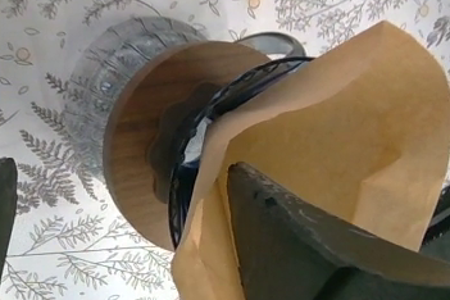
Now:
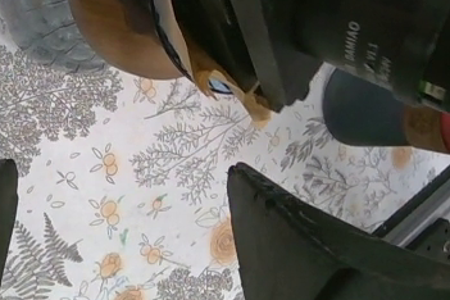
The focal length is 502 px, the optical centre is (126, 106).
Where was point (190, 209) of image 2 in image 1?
hidden
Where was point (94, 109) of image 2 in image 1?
out of view
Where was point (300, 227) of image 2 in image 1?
on the gripper
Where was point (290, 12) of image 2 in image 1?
out of view
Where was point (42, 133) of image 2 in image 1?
out of view
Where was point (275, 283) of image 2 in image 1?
on the gripper
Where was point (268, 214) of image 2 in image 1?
on the gripper
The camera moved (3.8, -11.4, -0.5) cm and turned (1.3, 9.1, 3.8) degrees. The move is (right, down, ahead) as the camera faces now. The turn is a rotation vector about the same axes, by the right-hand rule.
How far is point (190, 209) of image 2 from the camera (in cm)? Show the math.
Same point in image 1: hidden, so can't triangulate
Depth by eye ~ 40.6 cm
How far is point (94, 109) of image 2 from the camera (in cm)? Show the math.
Same point in image 1: out of view, so can't triangulate
Depth by eye ~ 34.9 cm
